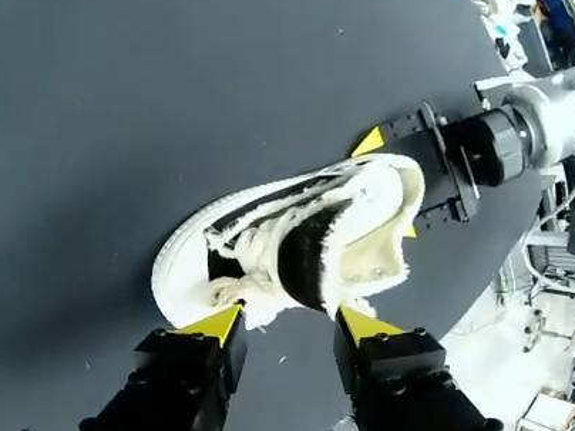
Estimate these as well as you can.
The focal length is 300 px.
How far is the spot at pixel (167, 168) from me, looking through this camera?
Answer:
24.6 cm
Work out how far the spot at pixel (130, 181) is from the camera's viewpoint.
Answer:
23.4 cm
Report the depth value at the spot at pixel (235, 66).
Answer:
26.5 cm
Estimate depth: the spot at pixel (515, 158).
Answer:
19.6 cm
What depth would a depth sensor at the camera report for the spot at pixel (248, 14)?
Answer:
26.6 cm
